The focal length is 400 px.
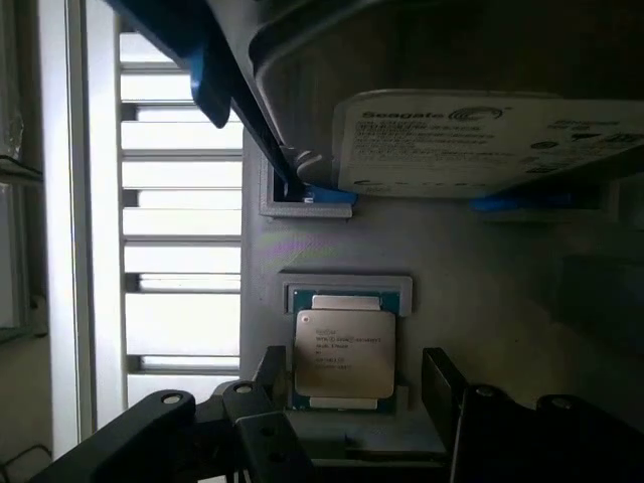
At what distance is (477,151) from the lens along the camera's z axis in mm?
86

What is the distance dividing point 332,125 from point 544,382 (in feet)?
0.553

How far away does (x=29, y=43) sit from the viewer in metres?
0.988

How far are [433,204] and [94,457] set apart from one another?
14.9 centimetres

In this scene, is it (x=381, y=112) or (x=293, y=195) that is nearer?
(x=381, y=112)

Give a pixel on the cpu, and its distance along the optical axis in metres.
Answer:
[344,352], 0.166 metres

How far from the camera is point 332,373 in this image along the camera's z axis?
0.167m

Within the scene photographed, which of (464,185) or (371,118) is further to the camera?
(464,185)

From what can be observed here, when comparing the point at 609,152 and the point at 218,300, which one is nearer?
the point at 609,152

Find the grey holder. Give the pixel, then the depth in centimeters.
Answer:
[406,293], 16.7 centimeters

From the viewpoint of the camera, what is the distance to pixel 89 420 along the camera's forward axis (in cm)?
19.3

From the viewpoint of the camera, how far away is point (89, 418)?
19.3 cm

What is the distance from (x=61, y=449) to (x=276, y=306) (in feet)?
0.418

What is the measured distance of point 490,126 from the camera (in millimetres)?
68

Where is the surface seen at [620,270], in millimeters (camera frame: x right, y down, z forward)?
(107, 9, 140)

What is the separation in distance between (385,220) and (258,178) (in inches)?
2.36

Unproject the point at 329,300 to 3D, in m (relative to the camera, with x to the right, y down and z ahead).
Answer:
(0.004, 0.023, 0.168)

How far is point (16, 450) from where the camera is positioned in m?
1.070

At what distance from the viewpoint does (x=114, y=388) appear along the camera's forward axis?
0.625 ft
